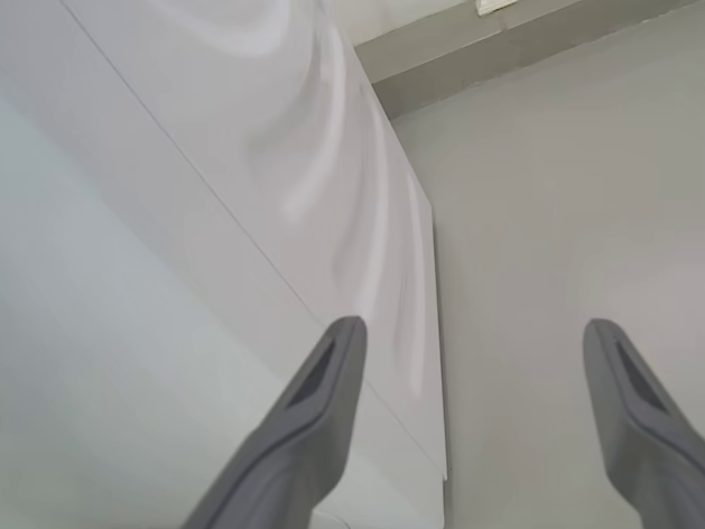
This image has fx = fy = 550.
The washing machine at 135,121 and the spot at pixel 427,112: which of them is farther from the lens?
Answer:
spot at pixel 427,112
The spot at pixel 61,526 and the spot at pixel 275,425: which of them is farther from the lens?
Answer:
spot at pixel 61,526
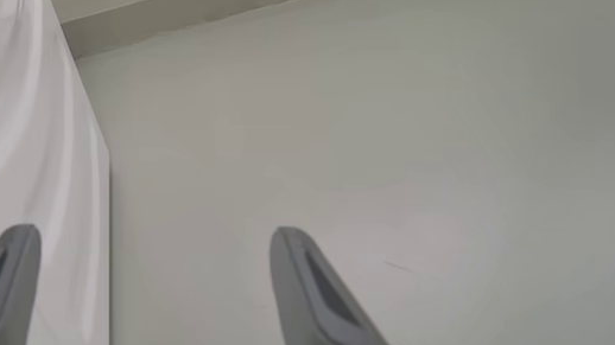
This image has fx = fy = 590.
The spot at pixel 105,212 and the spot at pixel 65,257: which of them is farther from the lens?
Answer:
spot at pixel 105,212
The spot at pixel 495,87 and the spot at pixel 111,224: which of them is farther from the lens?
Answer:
spot at pixel 495,87
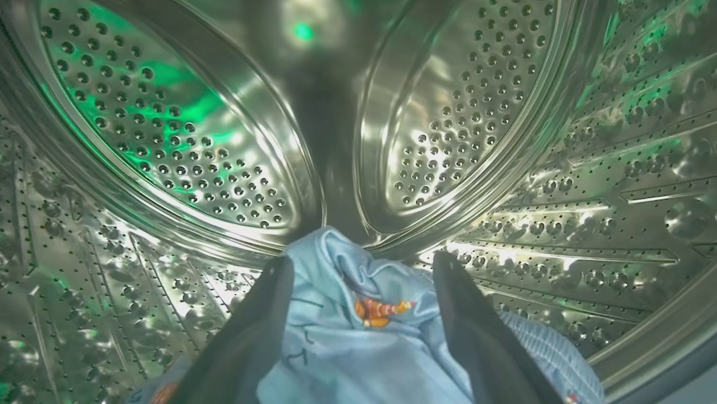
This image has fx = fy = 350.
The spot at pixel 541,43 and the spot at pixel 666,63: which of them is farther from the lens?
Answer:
spot at pixel 541,43
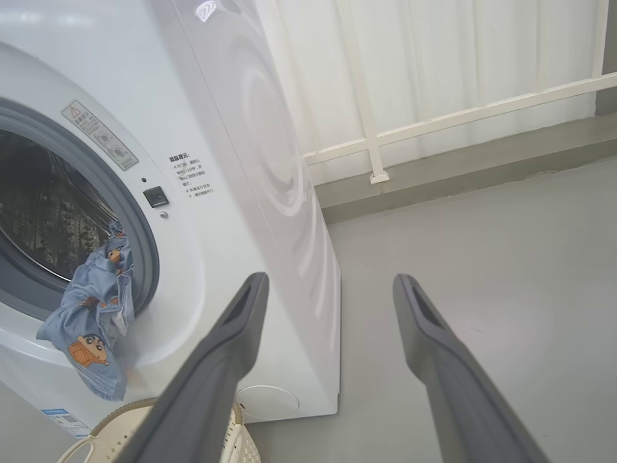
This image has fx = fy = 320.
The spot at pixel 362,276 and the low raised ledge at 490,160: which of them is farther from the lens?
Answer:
low raised ledge at 490,160
